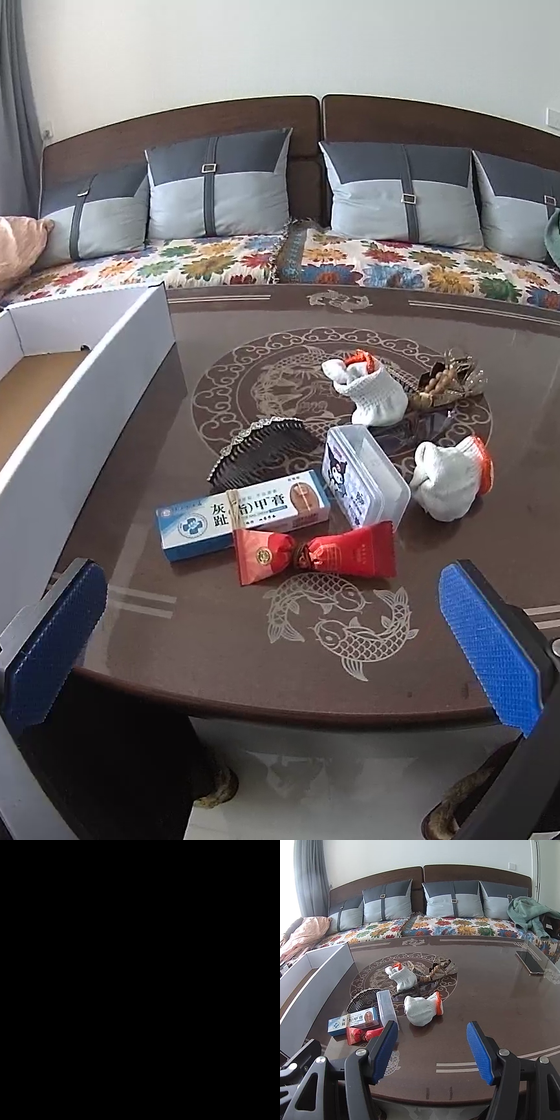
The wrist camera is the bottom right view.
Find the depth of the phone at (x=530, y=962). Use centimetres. About 45.4 cm from the camera.
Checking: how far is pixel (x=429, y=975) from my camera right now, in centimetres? I'd estimate 43.5 cm.
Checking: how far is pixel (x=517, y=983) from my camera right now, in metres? The depth is 0.389 m.
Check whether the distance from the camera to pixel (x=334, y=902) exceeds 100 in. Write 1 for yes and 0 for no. 0
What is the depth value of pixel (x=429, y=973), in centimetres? Close to 45.9 cm.
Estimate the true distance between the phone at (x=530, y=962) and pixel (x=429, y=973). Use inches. That's roughly 16.2 in.
